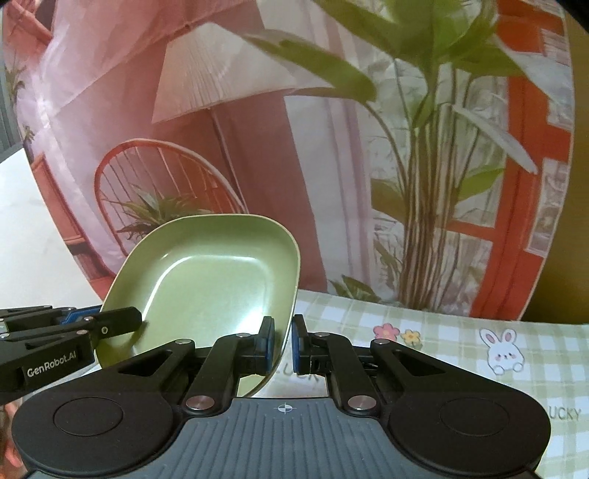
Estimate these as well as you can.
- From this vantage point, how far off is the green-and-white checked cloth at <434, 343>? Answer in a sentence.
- The camera sees the green-and-white checked cloth at <434, 343> at a depth of 36.5 cm.
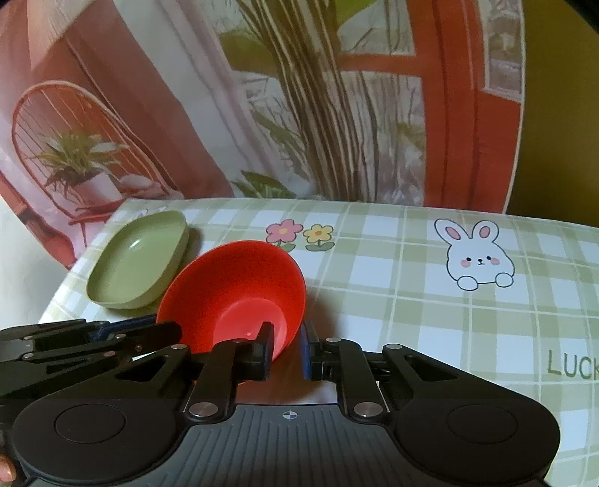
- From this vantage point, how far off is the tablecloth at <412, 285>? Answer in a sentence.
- The camera sees the tablecloth at <412, 285> at a depth of 22.4 cm.
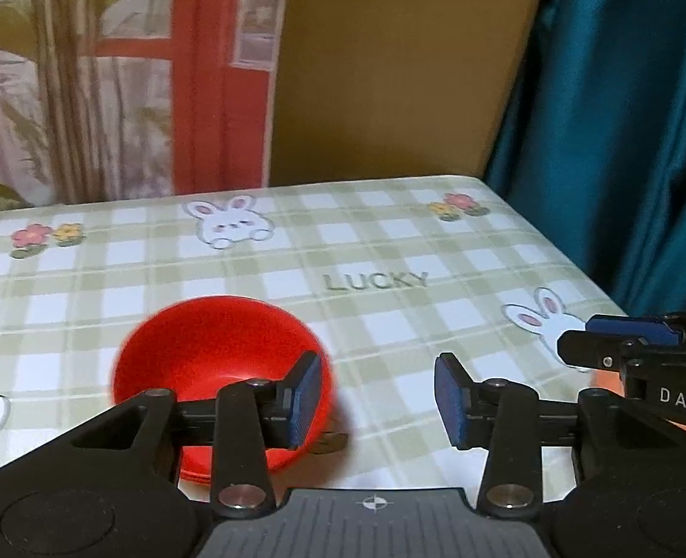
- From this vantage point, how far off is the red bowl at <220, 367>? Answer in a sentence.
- The camera sees the red bowl at <220, 367> at a depth of 25.9 cm.
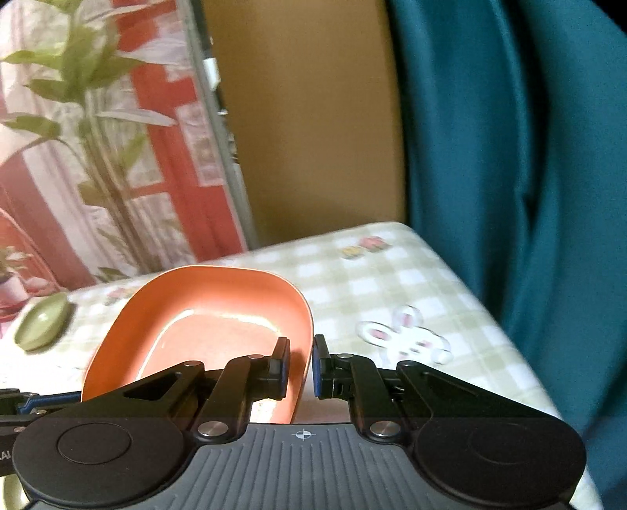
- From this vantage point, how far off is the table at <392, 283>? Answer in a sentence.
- The camera sees the table at <392, 283> at a depth of 37.3 cm.
